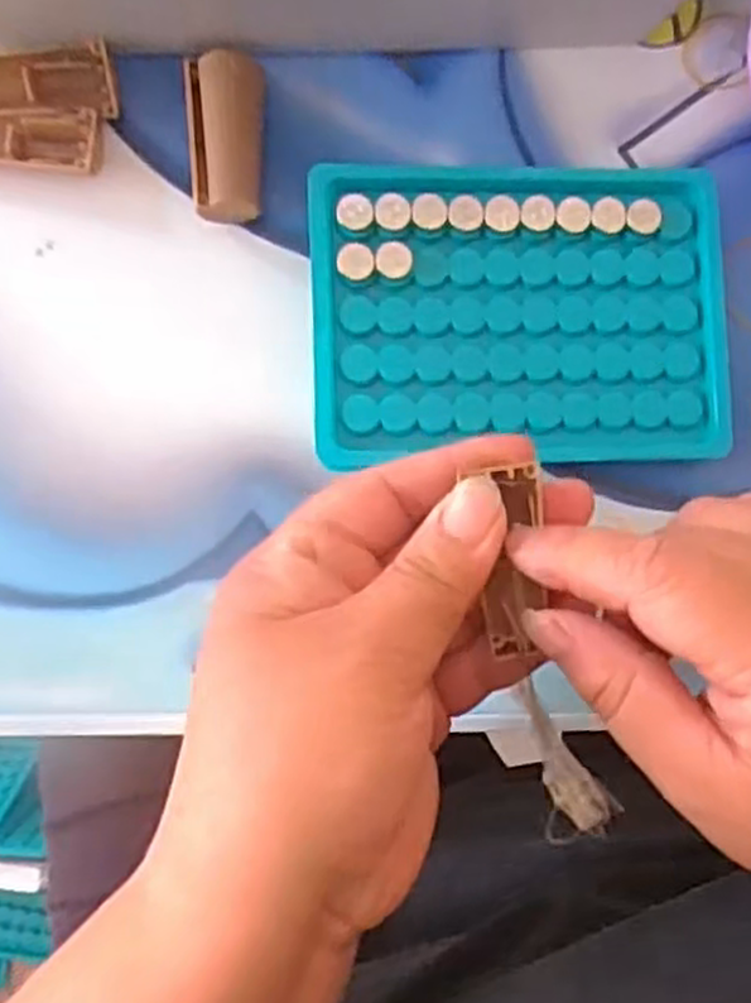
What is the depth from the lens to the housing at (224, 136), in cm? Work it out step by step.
Opposite edges: (224, 48), (224, 223)
True size across the view ~ 5.6 cm
Apparent size = 223 - 48 = 175 px
Focal length ~ 940 px
Distance = focal length * true size / apparent size = 940 * 5.6 / 175 = 30.1 cm
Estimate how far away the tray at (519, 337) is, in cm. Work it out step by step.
Opposite edges: (312, 318), (726, 318)
True size across the view ~ 13.5 cm
Apparent size = 726 - 312 = 414 px
Distance = focal length * true size / apparent size = 940 * 13.5 / 414 = 30.7 cm
